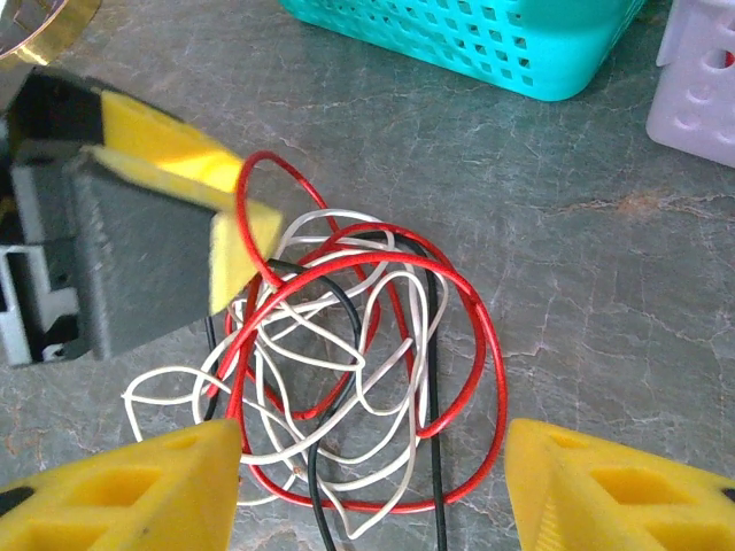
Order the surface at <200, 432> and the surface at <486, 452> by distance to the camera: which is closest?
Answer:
The surface at <200, 432> is nearer the lens.
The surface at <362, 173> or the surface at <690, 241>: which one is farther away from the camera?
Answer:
The farther one is the surface at <362, 173>.
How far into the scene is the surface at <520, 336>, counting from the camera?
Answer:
0.178 meters.
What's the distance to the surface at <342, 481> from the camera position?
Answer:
The surface at <342, 481> sits about 0.179 meters away.
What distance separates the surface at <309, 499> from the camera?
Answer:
The surface at <309, 499> sits about 0.177 meters away.
